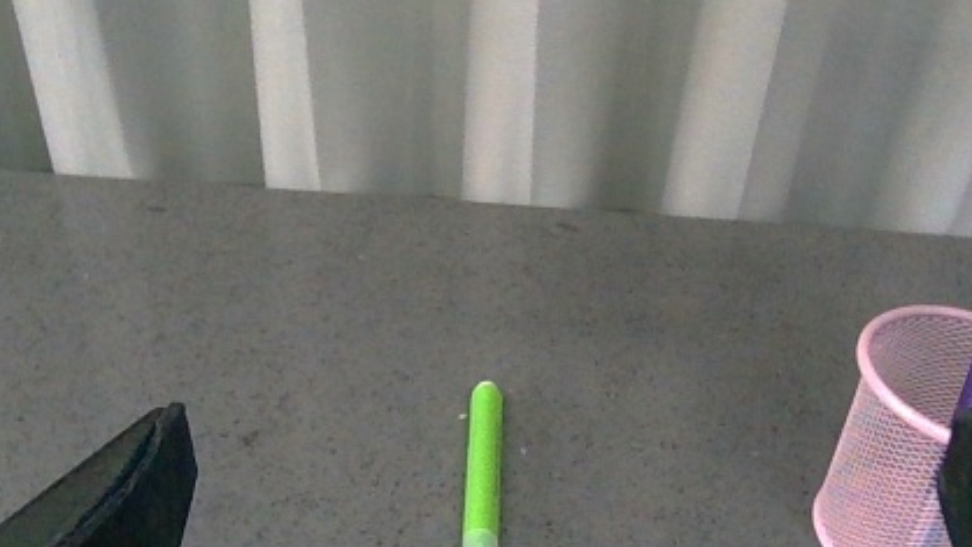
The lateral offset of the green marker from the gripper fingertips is 0.4 centimetres to the left.
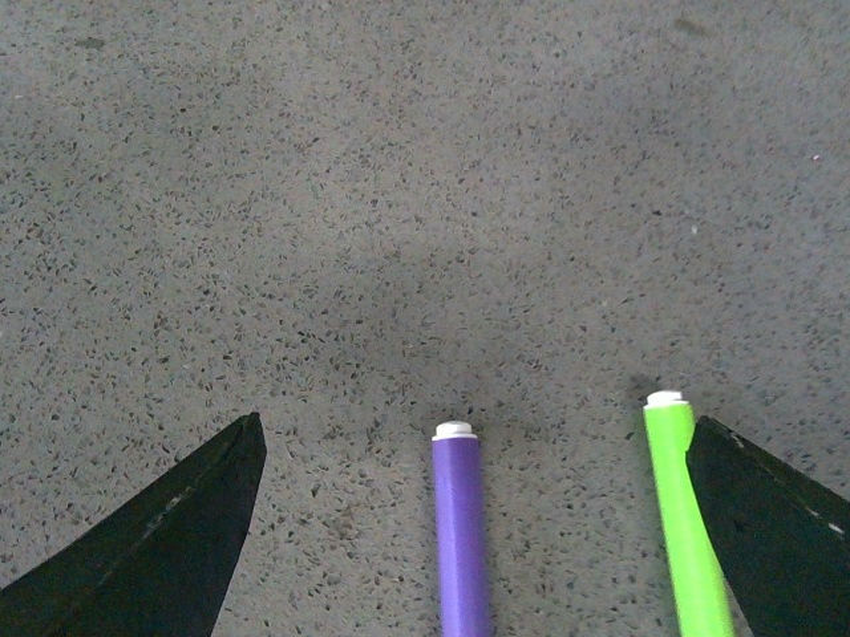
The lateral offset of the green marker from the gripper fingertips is 7.7 centimetres to the right.
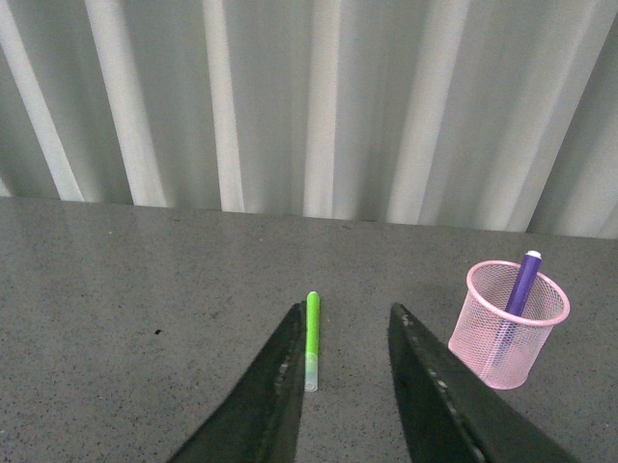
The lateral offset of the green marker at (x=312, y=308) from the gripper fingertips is 0.4 centimetres to the left.
